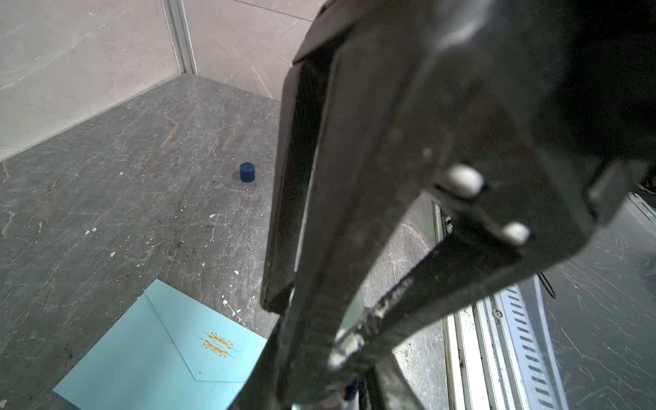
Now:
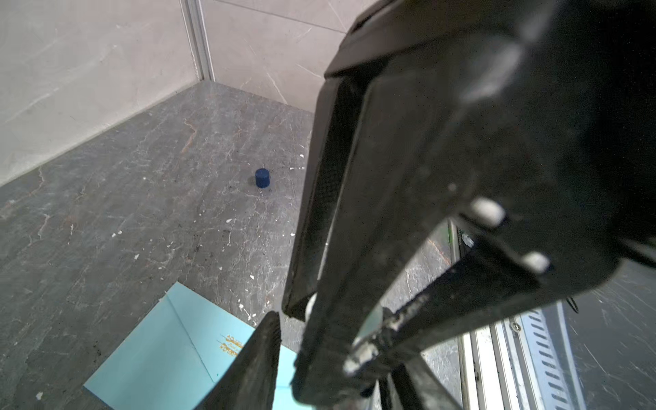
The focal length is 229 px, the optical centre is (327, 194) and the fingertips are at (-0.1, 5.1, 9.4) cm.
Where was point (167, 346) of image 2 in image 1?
[145, 346]
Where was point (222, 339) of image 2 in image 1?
[205, 336]
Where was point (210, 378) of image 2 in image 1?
[193, 377]
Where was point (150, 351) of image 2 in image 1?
[128, 352]
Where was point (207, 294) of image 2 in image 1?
[189, 291]
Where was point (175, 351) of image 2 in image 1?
[155, 350]
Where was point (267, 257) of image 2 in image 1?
[252, 252]
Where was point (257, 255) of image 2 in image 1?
[241, 250]
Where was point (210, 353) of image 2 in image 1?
[192, 351]
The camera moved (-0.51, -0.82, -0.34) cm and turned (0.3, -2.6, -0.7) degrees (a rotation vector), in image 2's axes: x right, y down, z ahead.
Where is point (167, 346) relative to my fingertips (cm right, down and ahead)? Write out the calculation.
Match in image 1: (145, 346)
Lens distortion: small
Without the rotation = (145, 346) rotated by (-0.3, 2.6, 0.7) degrees = (159, 340)
Parallax in x = 159 − 167 = -8 px, too small to triangulate
Depth ≈ 25.2 cm
Right of the camera ≈ -17.7 cm
Down from the camera ≈ 15.8 cm
Offset = (right, down, depth) − fingertips = (-17.7, 15.8, 25.2) − (-0.1, 5.1, 9.4) = (-17.6, 10.7, 15.8) cm
Would closing now pinch that exact spot? no
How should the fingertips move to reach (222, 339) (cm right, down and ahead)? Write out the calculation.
Match in image 1: (205, 336)
Lens distortion: small
Without the rotation = (205, 336) rotated by (-0.3, 2.6, 0.7) degrees = (216, 333)
Parallax in x = 216 − 222 = -6 px, too small to triangulate
Depth ≈ 26.3 cm
Right of the camera ≈ -12.1 cm
Down from the camera ≈ 15.7 cm
Offset = (right, down, depth) − fingertips = (-12.1, 15.7, 26.3) − (-0.1, 5.1, 9.4) = (-12.0, 10.6, 16.9) cm
Would closing now pinch that exact spot? no
